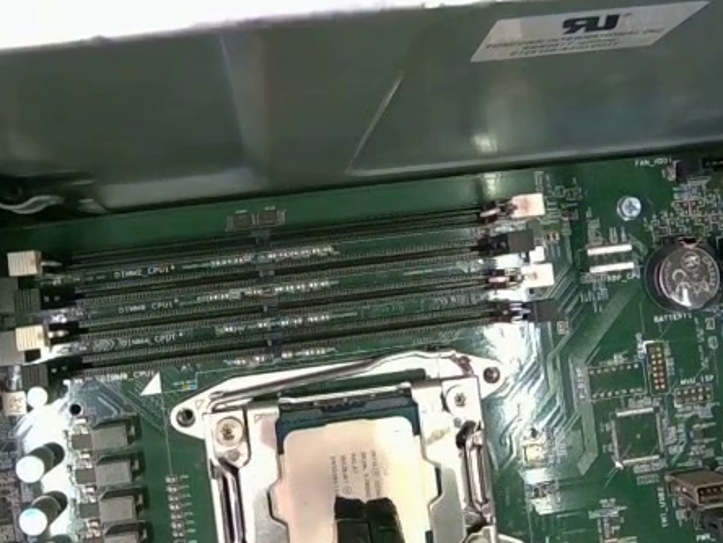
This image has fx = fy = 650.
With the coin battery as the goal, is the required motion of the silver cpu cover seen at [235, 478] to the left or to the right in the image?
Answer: Right
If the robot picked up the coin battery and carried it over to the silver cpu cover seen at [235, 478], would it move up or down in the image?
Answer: Down
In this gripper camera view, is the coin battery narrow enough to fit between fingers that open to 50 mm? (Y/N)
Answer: Y
